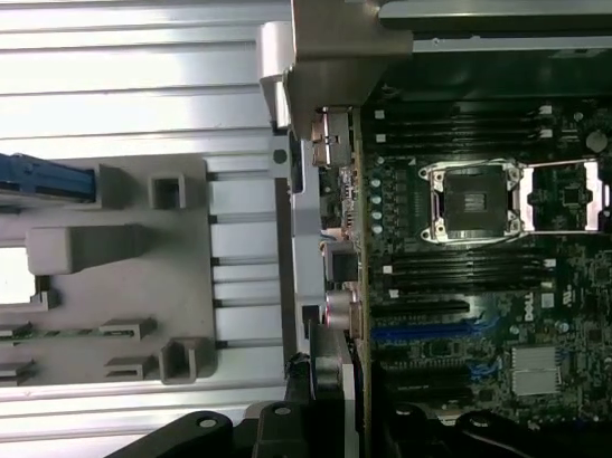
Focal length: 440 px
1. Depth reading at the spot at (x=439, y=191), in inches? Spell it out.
sixteen inches
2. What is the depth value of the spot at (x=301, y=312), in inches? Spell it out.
ten inches
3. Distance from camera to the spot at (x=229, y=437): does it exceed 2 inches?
yes
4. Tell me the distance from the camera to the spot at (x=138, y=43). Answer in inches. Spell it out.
sixteen inches
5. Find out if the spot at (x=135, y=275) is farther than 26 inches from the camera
no
